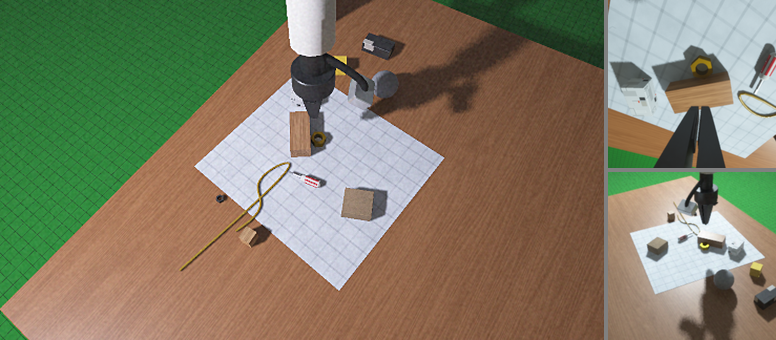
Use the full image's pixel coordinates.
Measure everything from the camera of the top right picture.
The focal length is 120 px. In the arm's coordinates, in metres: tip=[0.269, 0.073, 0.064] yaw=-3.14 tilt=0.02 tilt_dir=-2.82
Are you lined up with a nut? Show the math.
Nut: pixel (700, 73)
Where the gripper would land: (704, 69)
Error right in the image ≈ -0.007 m
Error up in the image ≈ -0.002 m
Image right, in the arm's axes = (cos(yaw), sin(yaw)) = (cos(-3.14), sin(-3.14)) = (-1.000, -0.002)
Image up, in the arm's axes = (-sin(yaw), cos(yaw)) = (0.002, -1.000)
Move = error right · image right + error up · image up = -0.007 · (-1.000, -0.002) + (-0.002) · (0.002, -1.000) = (0.007, 0.002) m
New position = tip + move = (0.269, 0.073) + (0.007, 0.002) = (0.276, 0.075) m
Distance to move = √(0.007² + 0.002²) = 0.007 m
Lined up (within 0.02 m)? 0.007 < 0.02, so yes
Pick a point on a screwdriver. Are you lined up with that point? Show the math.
Screwdriver: pixel (767, 69)
Where the gripper would land: (704, 69)
Error right in the image ≈ 0.101 m
Error up in the image ≈ 0.009 m
Image right, in the arm's axes = (cos(yaw), sin(yaw)) = (cos(-3.14), sin(-3.14)) = (-1.000, -0.002)
Image up, in the arm's axes = (-sin(yaw), cos(yaw)) = (0.002, -1.000)
Move = error right · image right + error up · image up = 0.101 · (-1.000, -0.002) + 0.009 · (0.002, -1.000) = (-0.101, -0.009) m
New position = tip + move = (0.269, 0.073) + (-0.101, -0.009) = (0.168, 0.064) m
Distance to move = √((-0.101)² + (-0.009)²) = 0.101 m
Lined up (within 0.02 m)? 0.101 ≥ 0.02, so no
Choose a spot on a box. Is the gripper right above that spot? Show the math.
Box: pixel (641, 96)
Where the gripper would land: (704, 69)
Error right in the image ≈ -0.103 m
Error up in the image ≈ -0.034 m
Image right, in the arm's axes = (cos(yaw), sin(yaw)) = (cos(-3.14), sin(-3.14)) = (-1.000, -0.002)
Image up, in the arm's axes = (-sin(yaw), cos(yaw)) = (0.002, -1.000)
Move = error right · image right + error up · image up = -0.103 · (-1.000, -0.002) + (-0.034) · (0.002, -1.000) = (0.103, 0.034) m
New position = tip + move = (0.269, 0.073) + (0.103, 0.034) = (0.372, 0.107) m
Distance to move = √(0.103² + 0.034²) = 0.108 m
Lined up (within 0.02 m)? 0.108 ≥ 0.02, so no
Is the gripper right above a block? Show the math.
Block: pixel (700, 92)
Where the gripper would land: (704, 69)
Error right in the image ≈ -0.006 m
Error up in the image ≈ -0.026 m
Image right, in the arm's axes = (cos(yaw), sin(yaw)) = (cos(-3.14), sin(-3.14)) = (-1.000, -0.002)
Image up, in the arm's axes = (-sin(yaw), cos(yaw)) = (0.002, -1.000)
Move = error right · image right + error up · image up = -0.006 · (-1.000, -0.002) + (-0.026) · (0.002, -1.000) = (0.006, 0.026) m
New position = tip + move = (0.269, 0.073) + (0.006, 0.026) = (0.275, 0.099) m
Distance to move = √(0.006² + 0.026²) = 0.027 m
Lined up (within 0.02 m)? 0.027 ≥ 0.02, so no
